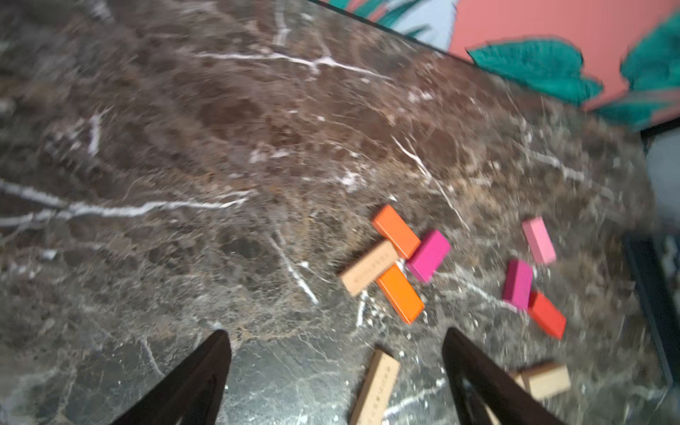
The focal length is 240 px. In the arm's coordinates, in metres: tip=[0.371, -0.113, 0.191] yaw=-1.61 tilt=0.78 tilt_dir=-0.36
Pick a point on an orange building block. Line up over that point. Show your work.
Orange building block: pixel (397, 289)
Going straight down, the gripper lands at: (286, 300)
Offset right in the picture ≈ 0.127 m
Offset up in the picture ≈ 0.008 m
Picture right, in the arm's axes = (cos(yaw), sin(yaw)) = (cos(-1.61), sin(-1.61)) = (-0.039, -0.999)
Picture up, in the arm's axes = (-sin(yaw), cos(yaw)) = (0.999, -0.039)
Move = offset right · picture right + offset up · picture up = 0.127 · (-0.039, -0.999) + 0.008 · (0.999, -0.039) = (0.003, -0.127) m
Goal = tip + move = (0.371, -0.113) + (0.003, -0.127) = (0.374, -0.240) m
Length of the move = √(0.003² + (-0.127)²) = 0.127 m
Lined up before the move (within 0.02 m)? 0.127 ≥ 0.02, so no
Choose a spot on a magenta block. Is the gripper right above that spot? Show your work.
Magenta block: pixel (520, 272)
Going straight down, the gripper lands at: (286, 300)
Offset right in the picture ≈ 0.330 m
Offset up in the picture ≈ 0.027 m
Picture right, in the arm's axes = (cos(yaw), sin(yaw)) = (cos(-1.61), sin(-1.61)) = (-0.039, -0.999)
Picture up, in the arm's axes = (-sin(yaw), cos(yaw)) = (0.999, -0.039)
Move = offset right · picture right + offset up · picture up = 0.330 · (-0.039, -0.999) + 0.027 · (0.999, -0.039) = (0.014, -0.331) m
Goal = tip + move = (0.371, -0.113) + (0.014, -0.331) = (0.385, -0.444) m
Length of the move = √(0.014² + (-0.331)²) = 0.331 m
Lined up (within 0.02 m)? 0.331 ≥ 0.02, so no
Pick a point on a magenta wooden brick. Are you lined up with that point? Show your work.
Magenta wooden brick: pixel (423, 263)
Going straight down, the gripper lands at: (286, 300)
Offset right in the picture ≈ 0.166 m
Offset up in the picture ≈ 0.038 m
Picture right, in the arm's axes = (cos(yaw), sin(yaw)) = (cos(-1.61), sin(-1.61)) = (-0.039, -0.999)
Picture up, in the arm's axes = (-sin(yaw), cos(yaw)) = (0.999, -0.039)
Move = offset right · picture right + offset up · picture up = 0.166 · (-0.039, -0.999) + 0.038 · (0.999, -0.039) = (0.031, -0.167) m
Goal = tip + move = (0.371, -0.113) + (0.031, -0.167) = (0.402, -0.280) m
Length of the move = √(0.031² + (-0.167)²) = 0.170 m
Lined up (within 0.02 m)? 0.170 ≥ 0.02, so no
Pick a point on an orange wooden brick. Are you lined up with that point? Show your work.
Orange wooden brick: pixel (544, 313)
Going straight down, the gripper lands at: (286, 300)
Offset right in the picture ≈ 0.363 m
Offset up in the picture ≈ -0.027 m
Picture right, in the arm's axes = (cos(yaw), sin(yaw)) = (cos(-1.61), sin(-1.61)) = (-0.039, -0.999)
Picture up, in the arm's axes = (-sin(yaw), cos(yaw)) = (0.999, -0.039)
Move = offset right · picture right + offset up · picture up = 0.363 · (-0.039, -0.999) + (-0.027) · (0.999, -0.039) = (-0.041, -0.362) m
Goal = tip + move = (0.371, -0.113) + (-0.041, -0.362) = (0.330, -0.475) m
Length of the move = √((-0.041)² + (-0.362)²) = 0.364 m
Lined up (within 0.02 m)? 0.364 ≥ 0.02, so no
